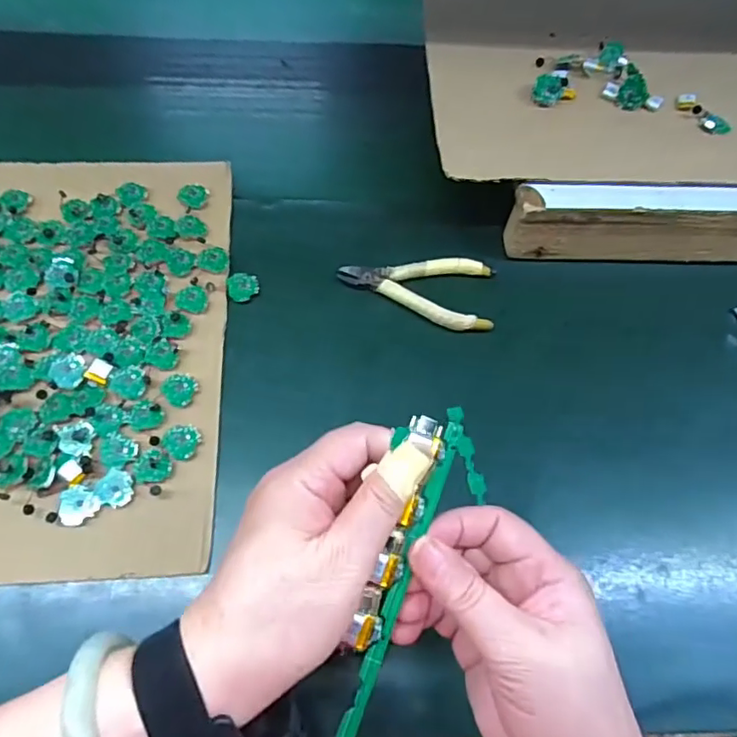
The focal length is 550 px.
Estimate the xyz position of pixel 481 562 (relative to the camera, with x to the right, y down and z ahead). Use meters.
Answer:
(0.056, 0.096, 0.273)

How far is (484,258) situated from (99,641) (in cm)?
37.7

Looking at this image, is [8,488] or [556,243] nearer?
[8,488]

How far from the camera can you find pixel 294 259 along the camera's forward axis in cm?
45.8

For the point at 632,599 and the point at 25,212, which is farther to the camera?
the point at 25,212

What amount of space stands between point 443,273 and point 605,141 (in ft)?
0.567

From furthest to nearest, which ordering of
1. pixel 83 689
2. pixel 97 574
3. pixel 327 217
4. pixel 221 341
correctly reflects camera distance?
pixel 327 217
pixel 221 341
pixel 97 574
pixel 83 689

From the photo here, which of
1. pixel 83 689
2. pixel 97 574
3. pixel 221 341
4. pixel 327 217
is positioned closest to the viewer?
pixel 83 689

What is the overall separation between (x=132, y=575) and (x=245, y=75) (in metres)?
0.505

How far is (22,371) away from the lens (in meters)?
0.397

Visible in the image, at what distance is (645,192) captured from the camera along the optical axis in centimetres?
42.9

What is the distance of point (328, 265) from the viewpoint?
0.457 meters

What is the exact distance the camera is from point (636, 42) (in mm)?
503

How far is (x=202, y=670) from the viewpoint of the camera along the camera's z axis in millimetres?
207

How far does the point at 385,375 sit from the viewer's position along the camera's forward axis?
42.6cm

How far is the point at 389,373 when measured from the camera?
1.400 feet

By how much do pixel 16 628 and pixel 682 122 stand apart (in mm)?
617

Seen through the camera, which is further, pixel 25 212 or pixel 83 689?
pixel 25 212

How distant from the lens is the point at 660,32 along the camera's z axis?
50.7 centimetres

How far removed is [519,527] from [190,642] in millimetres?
152

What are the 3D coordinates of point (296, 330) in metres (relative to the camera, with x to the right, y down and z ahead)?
(-0.057, -0.030, 0.438)

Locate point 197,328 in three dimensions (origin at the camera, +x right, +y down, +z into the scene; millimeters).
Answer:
(-132, -30, 424)

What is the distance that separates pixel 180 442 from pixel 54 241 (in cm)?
20.9
